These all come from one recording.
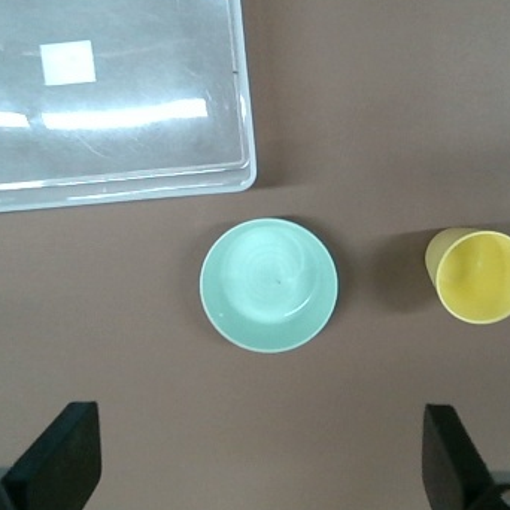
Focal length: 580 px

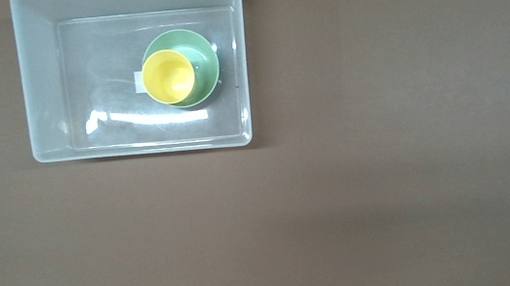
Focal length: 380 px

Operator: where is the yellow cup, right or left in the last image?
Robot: left
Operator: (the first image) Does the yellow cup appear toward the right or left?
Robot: right
